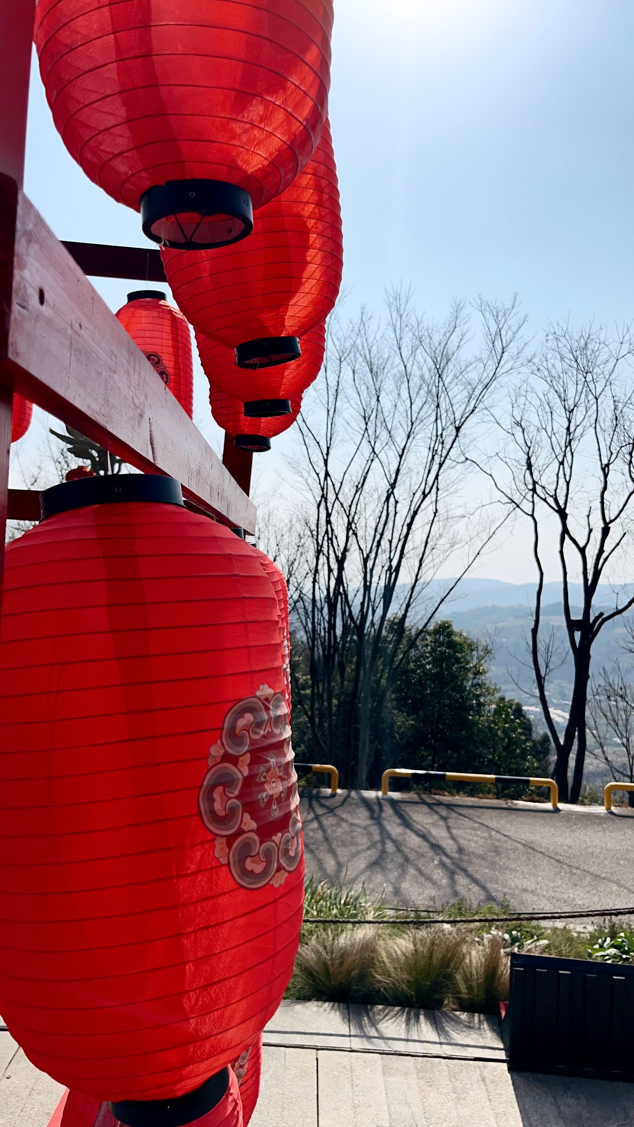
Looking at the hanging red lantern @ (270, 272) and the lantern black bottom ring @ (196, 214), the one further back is the hanging red lantern.
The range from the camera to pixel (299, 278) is six feet.
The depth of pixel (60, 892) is four feet.
